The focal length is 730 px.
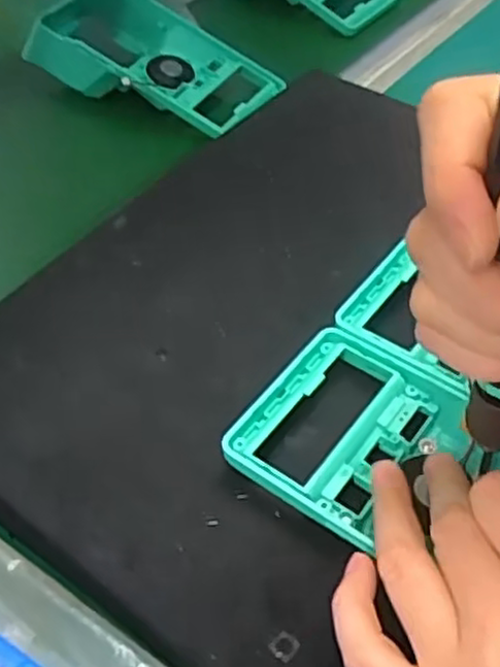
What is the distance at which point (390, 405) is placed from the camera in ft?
0.990

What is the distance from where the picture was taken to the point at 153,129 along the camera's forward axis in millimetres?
521

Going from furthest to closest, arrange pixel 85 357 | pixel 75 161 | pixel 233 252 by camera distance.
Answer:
pixel 75 161
pixel 233 252
pixel 85 357

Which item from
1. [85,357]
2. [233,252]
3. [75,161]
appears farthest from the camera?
[75,161]

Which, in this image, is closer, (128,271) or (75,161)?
(128,271)

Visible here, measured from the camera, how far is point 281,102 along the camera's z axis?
480 millimetres

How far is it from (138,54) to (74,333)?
317 millimetres

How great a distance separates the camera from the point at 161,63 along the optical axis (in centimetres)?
53.8

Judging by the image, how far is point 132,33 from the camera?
1.880 ft

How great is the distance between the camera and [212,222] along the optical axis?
40.6 centimetres

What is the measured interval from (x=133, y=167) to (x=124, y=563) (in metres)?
0.321

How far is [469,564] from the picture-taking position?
214mm

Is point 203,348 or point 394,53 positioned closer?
point 203,348

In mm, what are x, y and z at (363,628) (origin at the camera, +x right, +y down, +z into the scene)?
(35, 90, 222)

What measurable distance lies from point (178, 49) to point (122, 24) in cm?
5.2

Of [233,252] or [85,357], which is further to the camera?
[233,252]

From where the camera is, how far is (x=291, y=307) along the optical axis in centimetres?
36.6

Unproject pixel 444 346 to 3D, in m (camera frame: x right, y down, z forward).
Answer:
(0.059, 0.004, 0.215)

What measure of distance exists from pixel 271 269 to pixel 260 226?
3.3 cm

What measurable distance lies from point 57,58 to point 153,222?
0.206 m

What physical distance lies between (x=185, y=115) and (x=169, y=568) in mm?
334

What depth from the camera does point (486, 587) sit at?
20.5 centimetres

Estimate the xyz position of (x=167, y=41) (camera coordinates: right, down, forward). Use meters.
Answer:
(-0.062, -0.223, 0.560)
